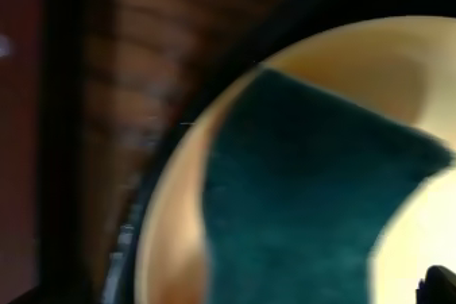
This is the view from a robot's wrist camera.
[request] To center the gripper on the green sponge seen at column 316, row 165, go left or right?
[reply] right
